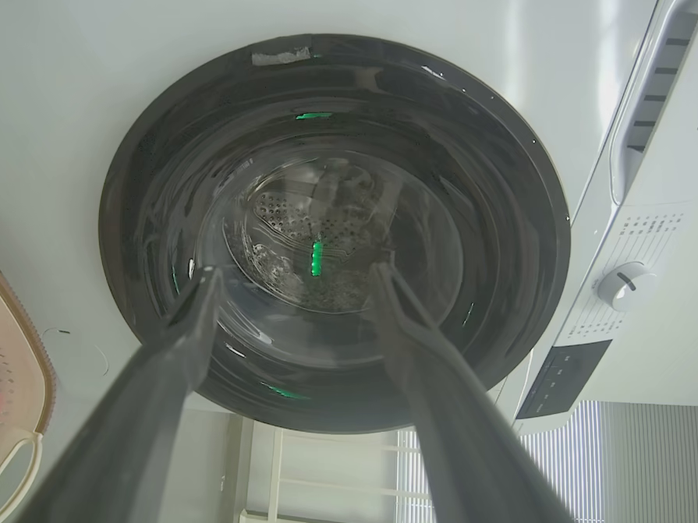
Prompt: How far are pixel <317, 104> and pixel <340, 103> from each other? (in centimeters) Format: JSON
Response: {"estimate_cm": 1.9}

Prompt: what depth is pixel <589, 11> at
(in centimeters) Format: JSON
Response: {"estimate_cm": 30.3}

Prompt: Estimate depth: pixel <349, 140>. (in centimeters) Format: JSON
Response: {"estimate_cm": 35.3}

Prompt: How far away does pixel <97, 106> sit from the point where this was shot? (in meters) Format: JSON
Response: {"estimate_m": 0.348}

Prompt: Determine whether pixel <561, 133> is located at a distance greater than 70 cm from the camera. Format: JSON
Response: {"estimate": false}

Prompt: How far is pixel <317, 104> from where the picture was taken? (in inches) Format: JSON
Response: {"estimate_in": 12.8}

